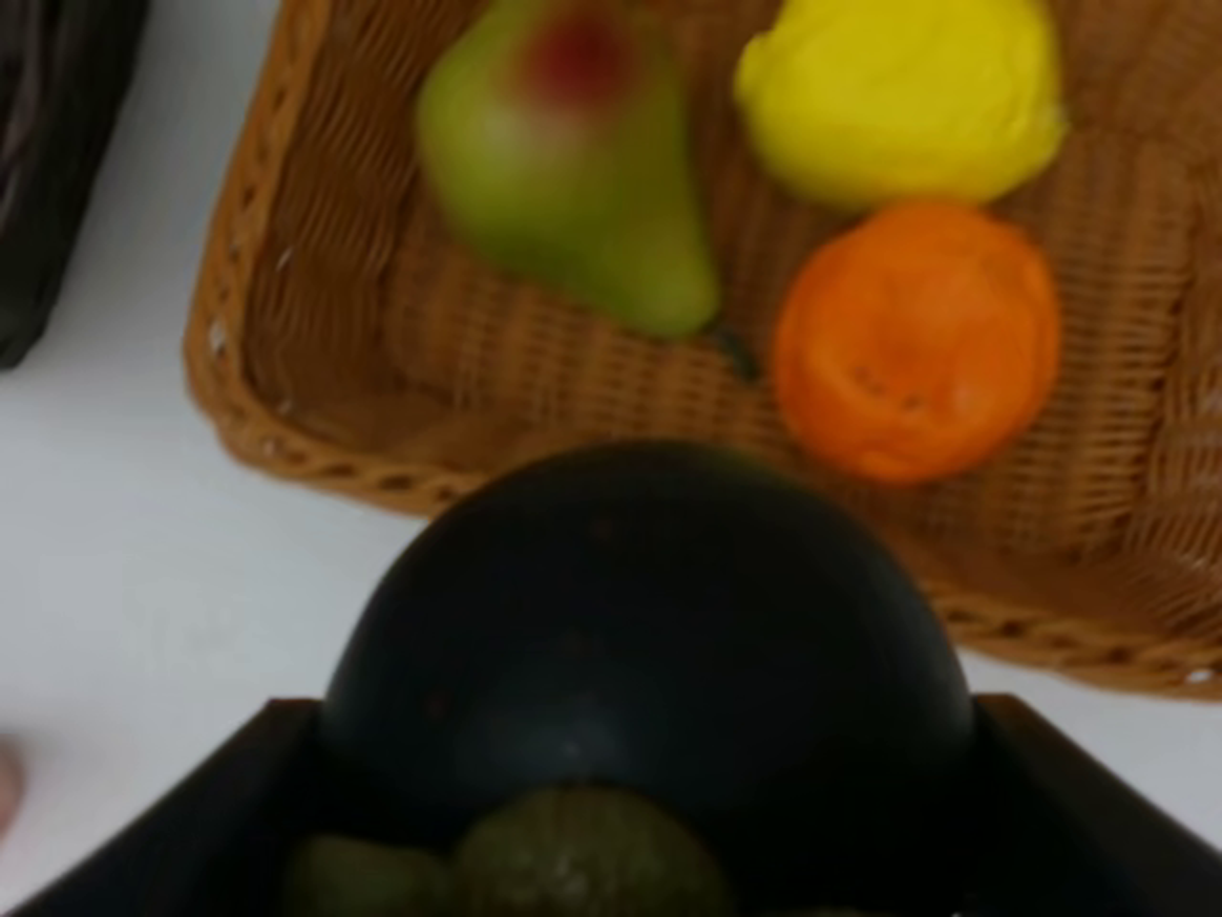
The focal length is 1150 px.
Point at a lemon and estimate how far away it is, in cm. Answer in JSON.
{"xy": [875, 104], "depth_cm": 29.2}
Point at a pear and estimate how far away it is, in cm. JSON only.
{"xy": [548, 113], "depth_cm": 28.0}
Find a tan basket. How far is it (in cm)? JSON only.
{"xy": [367, 363], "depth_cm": 33.1}
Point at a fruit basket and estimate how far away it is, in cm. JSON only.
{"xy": [65, 52], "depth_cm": 28.2}
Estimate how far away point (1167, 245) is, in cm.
35.0
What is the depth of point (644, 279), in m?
0.310
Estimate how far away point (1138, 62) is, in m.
0.335
